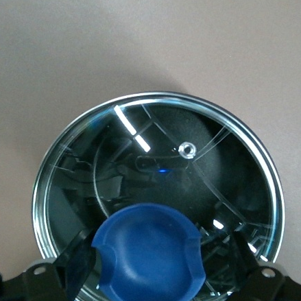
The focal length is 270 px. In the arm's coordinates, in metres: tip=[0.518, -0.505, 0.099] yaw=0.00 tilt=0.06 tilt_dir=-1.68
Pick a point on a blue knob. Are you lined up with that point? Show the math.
Blue knob: at (150, 256)
Where the gripper would land: (162, 249)
Gap right in the picture ≈ -0.004 m
Gap up in the picture ≈ 0.007 m, after correcting for the viewing angle (in raw pixels, the point is below the landing spot)
Picture right, in the arm's axes = (cos(yaw), sin(yaw)) = (cos(0.00), sin(0.00)) = (1.000, 0.000)
Picture up, in the arm's axes = (-sin(yaw), cos(yaw)) = (0.000, 1.000)
Move = gap right · picture right + gap up · picture up = -0.004 · (1.000, 0.000) + 0.007 · (0.000, 1.000) = (-0.004, 0.007) m
Target = tip + move = (0.518, -0.505) + (-0.004, 0.007) = (0.514, -0.498) m
Distance to move = √((-0.004)² + 0.007²) = 0.008 m
Lined up (within 0.02 m)? 0.008 < 0.02, so yes
